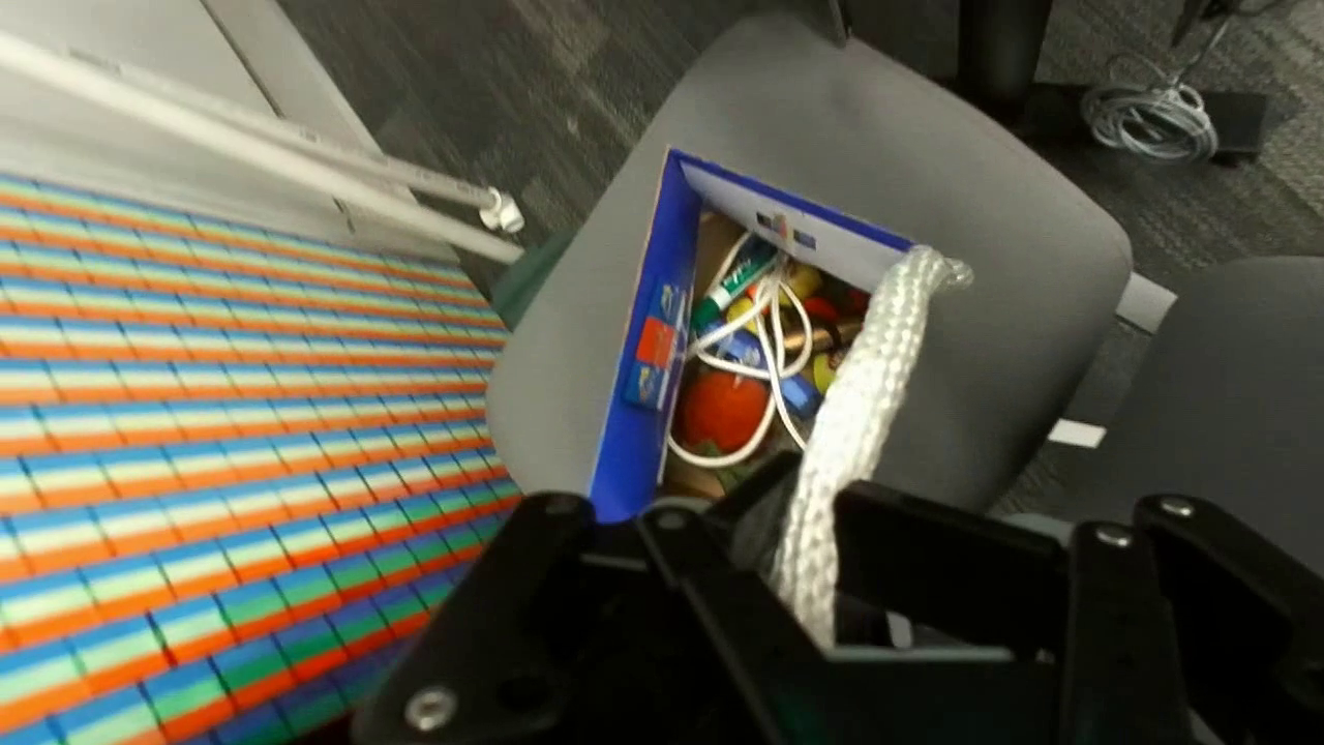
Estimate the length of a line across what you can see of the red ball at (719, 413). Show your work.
Real span ≈ 5.8 cm
Edges: (712, 442), (731, 374)
Span in the image = √((731 - 712)² + (442 - 374)²) = 71 px
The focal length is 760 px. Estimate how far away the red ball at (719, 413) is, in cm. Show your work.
Depth = focal length × real span / span in the image = 760 × 5.8 / 71 = 62.1 cm
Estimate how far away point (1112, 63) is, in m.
1.051
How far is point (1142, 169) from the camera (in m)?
1.035
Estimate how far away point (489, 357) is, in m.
1.072
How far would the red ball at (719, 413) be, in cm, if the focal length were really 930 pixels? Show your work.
Depth = focal length × real span / span in the image = 930 × 5.8 / 71 = 76.0 cm
